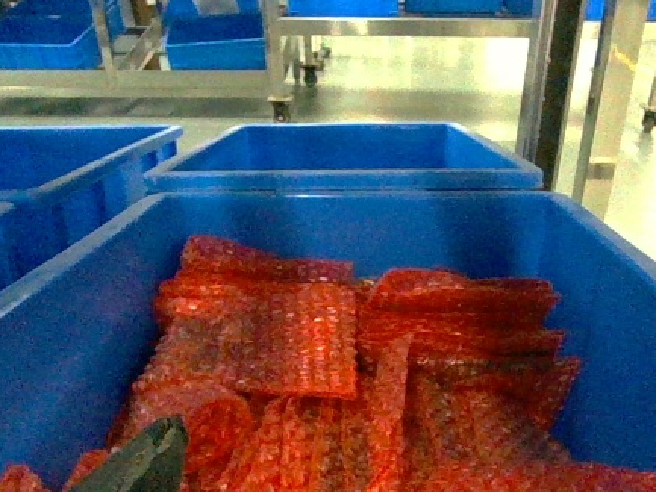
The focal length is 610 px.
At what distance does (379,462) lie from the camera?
29.2cm

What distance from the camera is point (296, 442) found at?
1.030 ft

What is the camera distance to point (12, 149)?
0.982m

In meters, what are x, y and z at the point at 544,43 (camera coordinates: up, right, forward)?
(0.243, 0.260, 0.735)

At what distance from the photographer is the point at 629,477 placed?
0.257 metres

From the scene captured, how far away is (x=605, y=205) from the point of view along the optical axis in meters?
0.771

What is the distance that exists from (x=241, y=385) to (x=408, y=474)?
11.5 centimetres

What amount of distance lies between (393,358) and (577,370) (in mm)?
131

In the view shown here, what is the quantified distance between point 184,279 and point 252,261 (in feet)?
0.174

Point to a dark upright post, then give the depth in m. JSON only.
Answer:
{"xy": [555, 49], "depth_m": 0.729}

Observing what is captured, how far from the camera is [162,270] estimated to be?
1.570ft

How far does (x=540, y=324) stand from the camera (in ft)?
1.420

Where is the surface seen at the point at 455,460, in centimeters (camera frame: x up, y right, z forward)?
(-11.7, 6.9, 31.8)

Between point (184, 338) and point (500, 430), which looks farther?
point (184, 338)

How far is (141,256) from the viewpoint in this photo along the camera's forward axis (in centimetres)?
44.5

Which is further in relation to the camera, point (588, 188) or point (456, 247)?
point (588, 188)

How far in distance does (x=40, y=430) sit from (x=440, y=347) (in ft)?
0.794

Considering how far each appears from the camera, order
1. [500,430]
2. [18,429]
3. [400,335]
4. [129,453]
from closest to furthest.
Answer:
[129,453] → [18,429] → [500,430] → [400,335]
